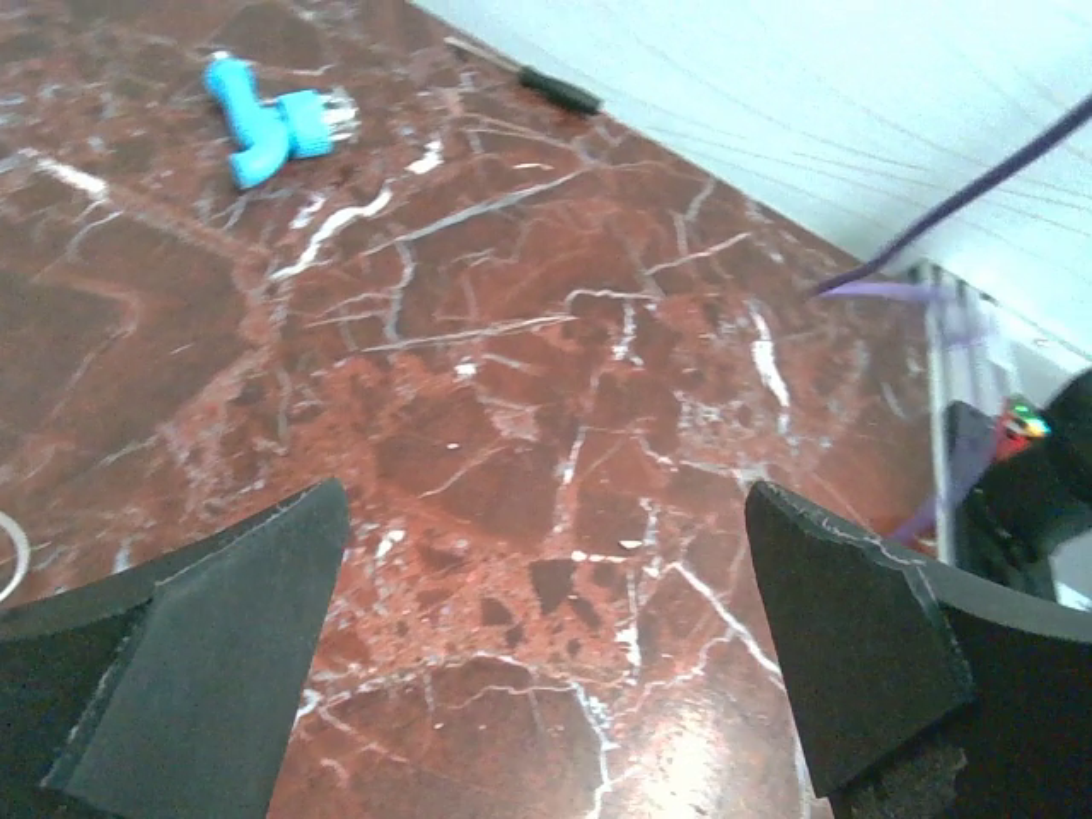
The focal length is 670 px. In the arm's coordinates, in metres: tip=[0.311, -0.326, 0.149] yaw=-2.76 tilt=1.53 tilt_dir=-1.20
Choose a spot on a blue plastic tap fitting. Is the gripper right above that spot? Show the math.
Blue plastic tap fitting: at (301, 127)
Spot straight below the gripper: (394, 676)
Error right in the image ≈ -0.103 m
Error up in the image ≈ 0.300 m
Image right, in the arm's axes = (cos(yaw), sin(yaw)) = (cos(-2.76), sin(-2.76)) = (-0.928, -0.372)
Image up, in the arm's axes = (-sin(yaw), cos(yaw)) = (0.372, -0.928)
Move = error right × image right + error up × image up = -0.103 × (-0.928, -0.372) + 0.300 × (0.372, -0.928) = (0.207, -0.240) m
Target = tip + move = (0.311, -0.326) + (0.207, -0.240) = (0.518, -0.566) m
Distance to move = √(0.207² + (-0.240)²) = 0.317 m
Lined up (within 0.02 m)? 0.317 ≥ 0.02, so no
